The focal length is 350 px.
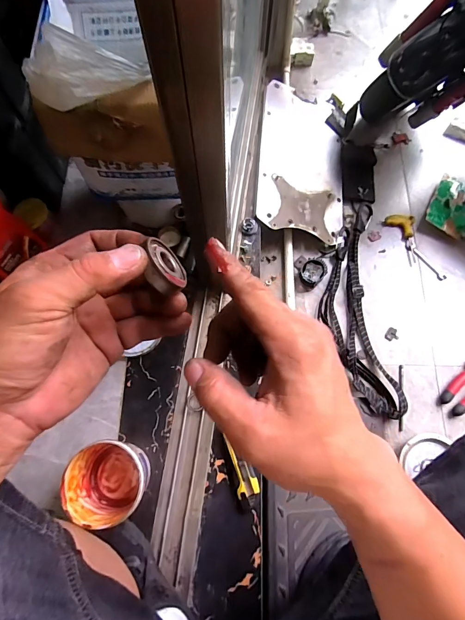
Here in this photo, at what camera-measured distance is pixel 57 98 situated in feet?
1.27

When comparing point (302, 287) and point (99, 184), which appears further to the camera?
point (302, 287)

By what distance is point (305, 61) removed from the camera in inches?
40.40

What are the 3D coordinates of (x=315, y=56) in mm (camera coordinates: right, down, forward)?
(248, -760, 1038)

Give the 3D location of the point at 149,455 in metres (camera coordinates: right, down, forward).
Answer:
(-0.152, 0.264, 0.631)

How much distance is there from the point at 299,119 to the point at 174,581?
1.03m

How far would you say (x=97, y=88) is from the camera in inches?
15.36

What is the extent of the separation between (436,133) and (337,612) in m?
1.13

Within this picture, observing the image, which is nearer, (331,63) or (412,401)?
(412,401)

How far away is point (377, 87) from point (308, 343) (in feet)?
2.92

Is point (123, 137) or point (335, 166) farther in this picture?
point (335, 166)

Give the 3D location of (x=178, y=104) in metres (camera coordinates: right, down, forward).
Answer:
(-0.047, -0.179, 0.302)

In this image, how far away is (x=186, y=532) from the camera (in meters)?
0.59

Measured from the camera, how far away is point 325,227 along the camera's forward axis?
2.703 ft

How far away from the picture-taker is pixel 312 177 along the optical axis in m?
0.86

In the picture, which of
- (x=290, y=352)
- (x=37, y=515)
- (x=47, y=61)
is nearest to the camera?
(x=290, y=352)

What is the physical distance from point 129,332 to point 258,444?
13.0cm

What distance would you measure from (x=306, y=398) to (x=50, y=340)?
14.3 centimetres

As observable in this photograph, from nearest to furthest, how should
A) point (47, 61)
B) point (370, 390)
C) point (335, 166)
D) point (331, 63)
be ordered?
point (47, 61)
point (370, 390)
point (335, 166)
point (331, 63)

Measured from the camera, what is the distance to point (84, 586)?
0.942 feet

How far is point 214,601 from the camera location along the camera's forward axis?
22.16 inches

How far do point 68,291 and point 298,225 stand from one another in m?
0.68

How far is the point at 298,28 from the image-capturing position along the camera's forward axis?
1078 mm
